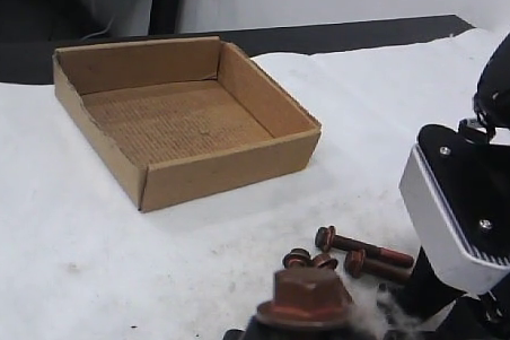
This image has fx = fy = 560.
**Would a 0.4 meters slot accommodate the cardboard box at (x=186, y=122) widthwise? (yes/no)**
yes

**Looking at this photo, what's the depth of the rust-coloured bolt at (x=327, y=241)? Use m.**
0.390 meters

